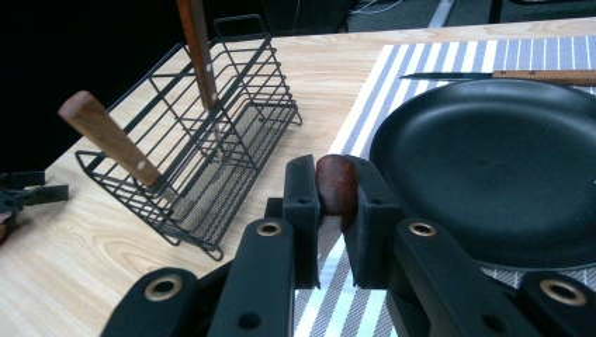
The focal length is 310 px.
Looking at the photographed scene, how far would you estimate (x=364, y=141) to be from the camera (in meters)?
0.35

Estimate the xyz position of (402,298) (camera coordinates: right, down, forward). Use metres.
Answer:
(0.025, 0.032, 0.074)

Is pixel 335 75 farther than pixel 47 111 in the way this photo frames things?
No

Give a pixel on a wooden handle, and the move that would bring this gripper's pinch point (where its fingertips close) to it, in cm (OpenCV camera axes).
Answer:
[336, 184], offset (0.2, -0.2, -2.5)

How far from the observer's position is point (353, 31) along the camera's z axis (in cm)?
179.4

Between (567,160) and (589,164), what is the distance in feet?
0.05

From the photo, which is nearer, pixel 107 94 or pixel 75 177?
pixel 75 177

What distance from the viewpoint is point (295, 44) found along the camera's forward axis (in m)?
0.57

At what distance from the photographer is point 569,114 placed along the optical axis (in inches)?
10.95

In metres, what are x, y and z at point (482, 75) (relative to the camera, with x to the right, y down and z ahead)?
(0.220, -0.110, 0.359)

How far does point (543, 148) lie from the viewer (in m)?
0.27

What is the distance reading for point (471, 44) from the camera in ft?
1.35

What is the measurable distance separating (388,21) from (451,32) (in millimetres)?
1482

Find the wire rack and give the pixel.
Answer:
(211, 141)

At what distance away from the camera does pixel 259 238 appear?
6.6cm

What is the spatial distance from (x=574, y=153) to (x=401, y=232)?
288mm

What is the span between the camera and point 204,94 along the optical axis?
24.5 cm

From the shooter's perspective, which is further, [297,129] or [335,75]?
[335,75]

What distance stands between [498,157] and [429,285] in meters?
0.28
